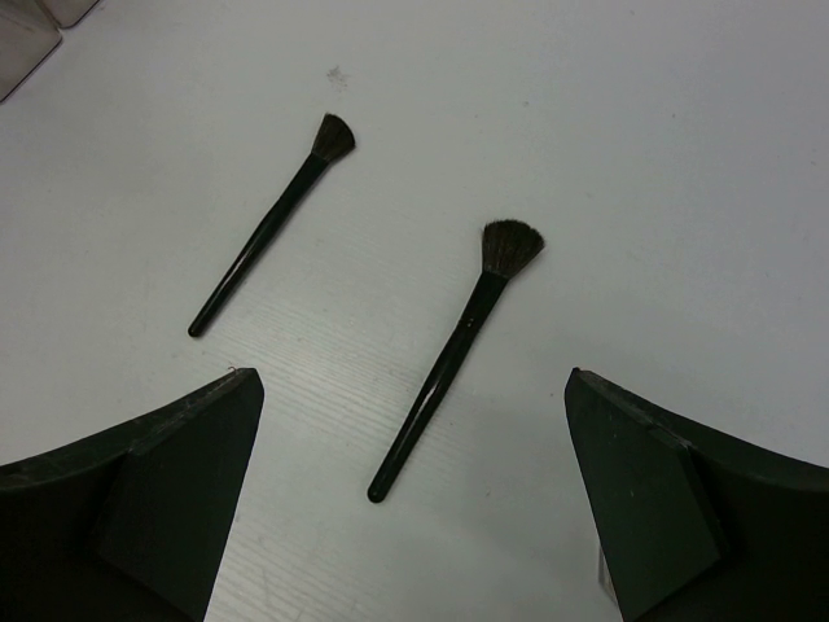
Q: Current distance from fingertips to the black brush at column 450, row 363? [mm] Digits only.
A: 149
